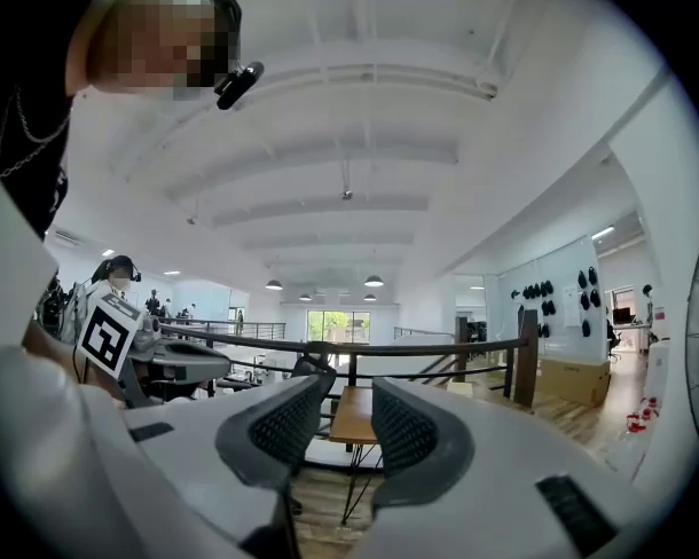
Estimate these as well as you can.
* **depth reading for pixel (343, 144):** 7.2 feet
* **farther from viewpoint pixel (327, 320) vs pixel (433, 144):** pixel (327, 320)
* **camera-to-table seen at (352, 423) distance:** 2.1 feet
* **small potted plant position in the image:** not visible
